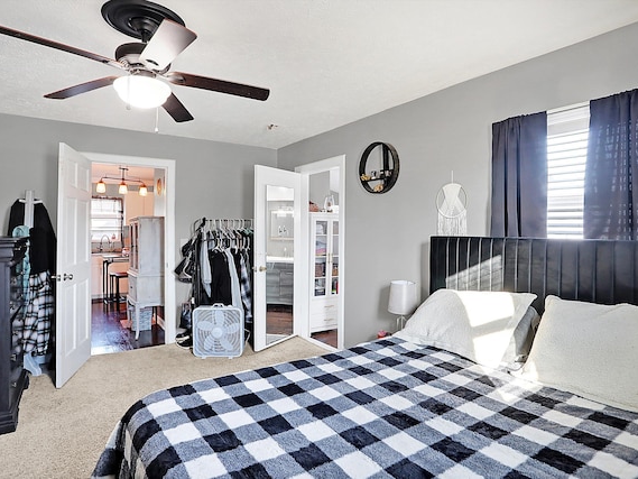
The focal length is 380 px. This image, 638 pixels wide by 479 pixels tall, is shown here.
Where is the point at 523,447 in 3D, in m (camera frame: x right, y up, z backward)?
(0.67, -0.68, -1.26)

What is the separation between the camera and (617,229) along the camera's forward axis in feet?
6.48

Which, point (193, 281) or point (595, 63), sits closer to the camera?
point (595, 63)

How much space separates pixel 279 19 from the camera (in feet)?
6.32

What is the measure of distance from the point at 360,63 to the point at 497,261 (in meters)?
1.54

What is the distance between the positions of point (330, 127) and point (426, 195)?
148 centimetres

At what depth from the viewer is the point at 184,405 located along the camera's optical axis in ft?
4.94

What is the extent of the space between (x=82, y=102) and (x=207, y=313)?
7.16 feet

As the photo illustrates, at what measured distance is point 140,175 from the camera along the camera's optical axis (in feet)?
23.6

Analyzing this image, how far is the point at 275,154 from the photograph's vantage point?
5.15 meters

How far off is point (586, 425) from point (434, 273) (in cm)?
148

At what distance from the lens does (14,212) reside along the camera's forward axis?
140 inches

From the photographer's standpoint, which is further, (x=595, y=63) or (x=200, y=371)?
(x=200, y=371)

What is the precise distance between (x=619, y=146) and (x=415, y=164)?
1.41 m

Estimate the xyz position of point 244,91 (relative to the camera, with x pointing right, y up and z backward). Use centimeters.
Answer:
(-39, 77, -201)

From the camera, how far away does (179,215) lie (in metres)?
4.52

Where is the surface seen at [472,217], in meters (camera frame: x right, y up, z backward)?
(1.09, 0.16, -2.71)

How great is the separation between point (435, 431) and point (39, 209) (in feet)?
12.7

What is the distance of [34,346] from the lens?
345cm

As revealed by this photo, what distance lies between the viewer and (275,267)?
4377 mm

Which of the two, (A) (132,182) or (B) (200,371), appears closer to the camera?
(B) (200,371)

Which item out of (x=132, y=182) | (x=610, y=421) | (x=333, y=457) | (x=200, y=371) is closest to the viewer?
(x=333, y=457)

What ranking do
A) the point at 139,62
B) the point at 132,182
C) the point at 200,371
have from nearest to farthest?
the point at 139,62 → the point at 200,371 → the point at 132,182
